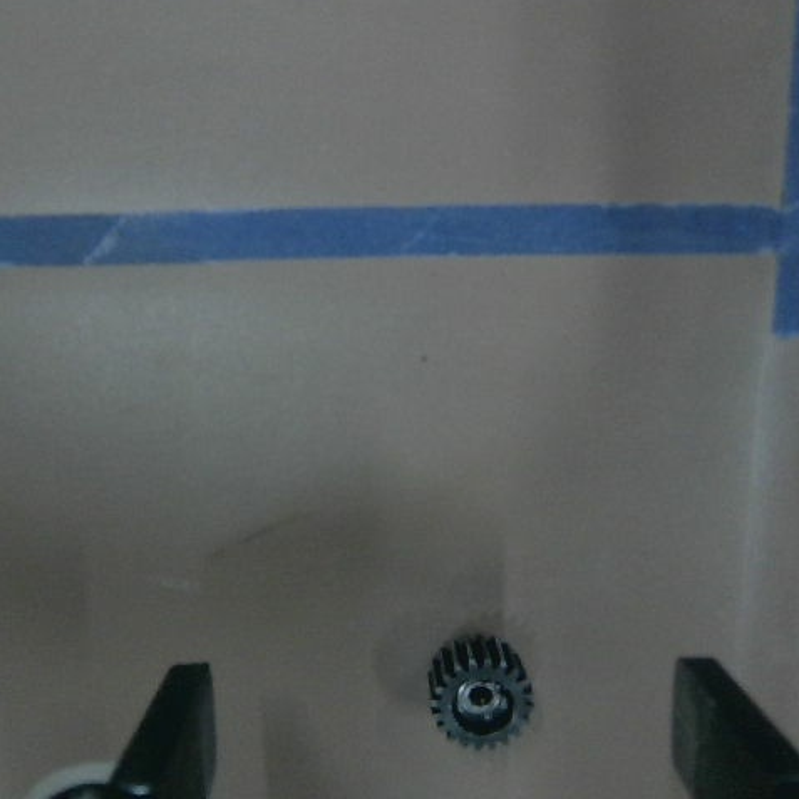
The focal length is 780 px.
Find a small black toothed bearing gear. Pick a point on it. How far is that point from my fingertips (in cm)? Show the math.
Where the fingertips would meet: pixel (438, 678), depth ≈ 16.0 cm
Small black toothed bearing gear: pixel (479, 682), depth ≈ 16.7 cm
Forward = object depth - fingertip depth = 16.7 - 16.0 = 0.7 cm
Right of the fingertips ≈ 0.9 cm
Down from the fingertips ≈ 0.3 cm
Straight-line distance = √(forward² + right² + down²) = √(0.7² + 0.9² + 0.3²) = 1.2 cm
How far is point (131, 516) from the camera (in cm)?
16.5
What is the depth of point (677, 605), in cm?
17.1
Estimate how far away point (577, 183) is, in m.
0.154
